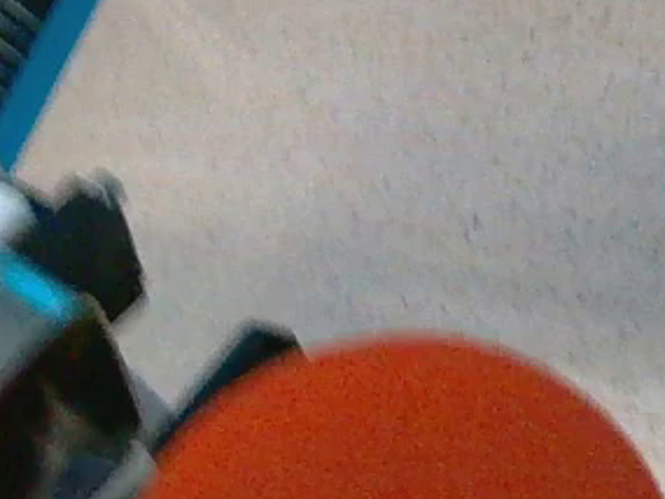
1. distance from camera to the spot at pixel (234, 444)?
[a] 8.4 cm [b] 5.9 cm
[a] 8.4 cm
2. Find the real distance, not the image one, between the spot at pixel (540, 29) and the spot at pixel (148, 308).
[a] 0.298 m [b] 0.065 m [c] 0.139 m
[a] 0.298 m
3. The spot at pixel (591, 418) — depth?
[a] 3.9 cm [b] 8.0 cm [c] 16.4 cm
[b] 8.0 cm
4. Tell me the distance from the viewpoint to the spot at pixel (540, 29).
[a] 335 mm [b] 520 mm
[b] 520 mm
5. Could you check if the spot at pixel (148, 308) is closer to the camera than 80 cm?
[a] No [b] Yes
[b] Yes
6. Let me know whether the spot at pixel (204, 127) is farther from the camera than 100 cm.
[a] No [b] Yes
[a] No
